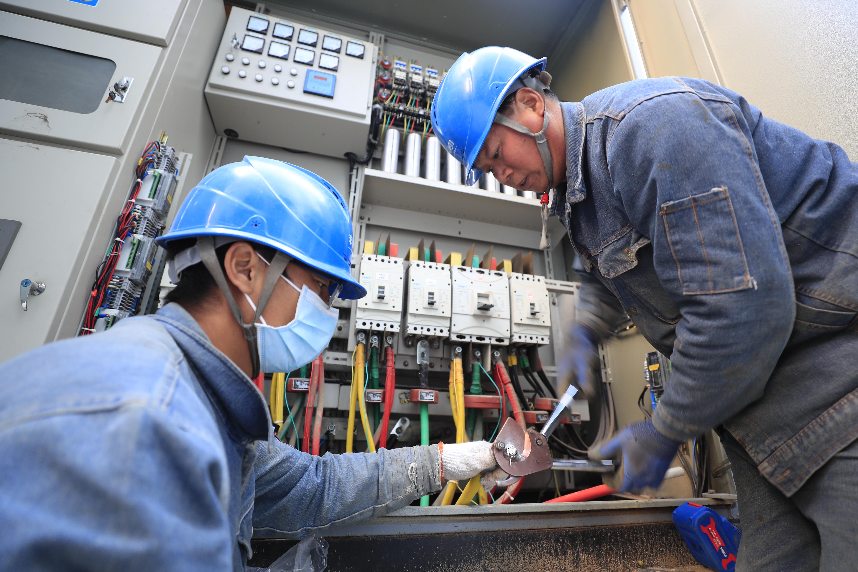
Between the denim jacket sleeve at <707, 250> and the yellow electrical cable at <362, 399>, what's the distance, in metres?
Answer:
Around 0.885 m, point to point.
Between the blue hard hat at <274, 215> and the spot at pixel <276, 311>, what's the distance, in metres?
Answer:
Around 0.137 m, point to point.
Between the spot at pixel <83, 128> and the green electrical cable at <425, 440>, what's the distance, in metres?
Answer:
Around 1.058 m, point to point.
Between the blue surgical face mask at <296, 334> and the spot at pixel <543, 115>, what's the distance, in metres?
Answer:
Around 0.505 m, point to point.
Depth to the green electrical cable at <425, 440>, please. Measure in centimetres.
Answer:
It's about 120.1 cm away.
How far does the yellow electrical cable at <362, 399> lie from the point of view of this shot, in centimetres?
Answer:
The camera is 121.9 cm from the yellow electrical cable at <362, 399>.
